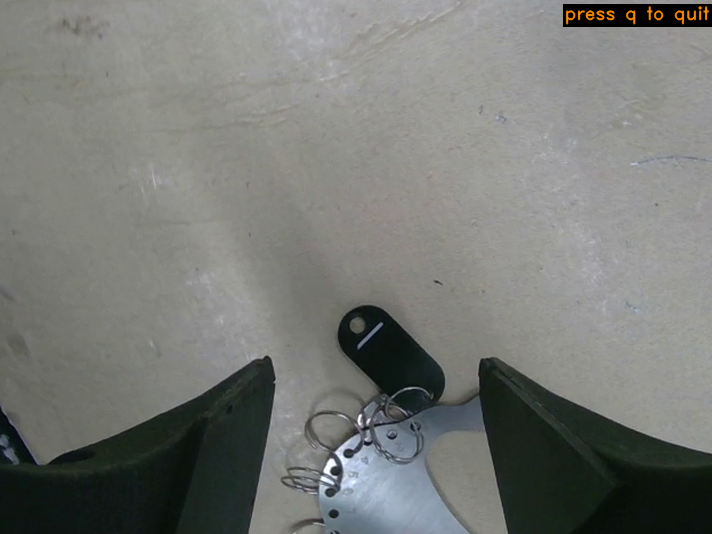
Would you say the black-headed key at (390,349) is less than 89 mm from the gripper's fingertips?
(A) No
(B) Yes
B
